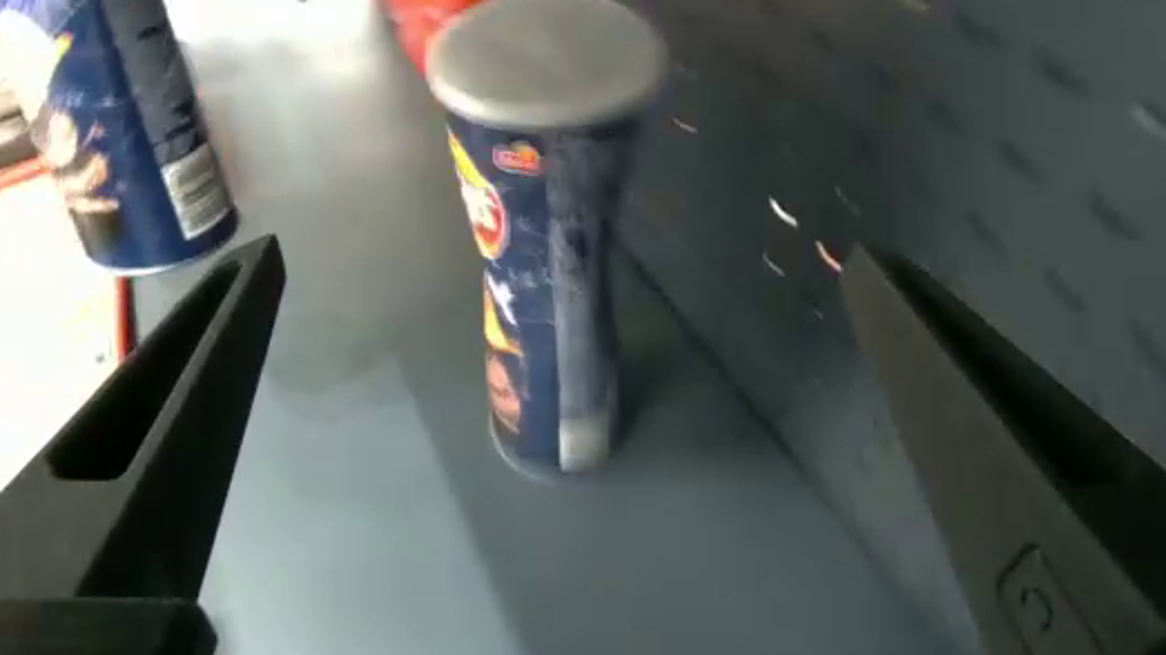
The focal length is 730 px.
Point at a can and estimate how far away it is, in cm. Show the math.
Position in the image: (90, 54)
Endpoints: (17, 97), (176, 44)
Span in pixels = sqrt((176 - 17)^2 + (97 - 44)^2) = 168 px
True span: about 5.7 cm
Depth = focal length * true span / span in pixels = 730 * 5.7 / 168 = 24.8 cm
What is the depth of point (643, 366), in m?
0.404
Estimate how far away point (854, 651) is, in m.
0.302
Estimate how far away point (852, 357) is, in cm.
28.3
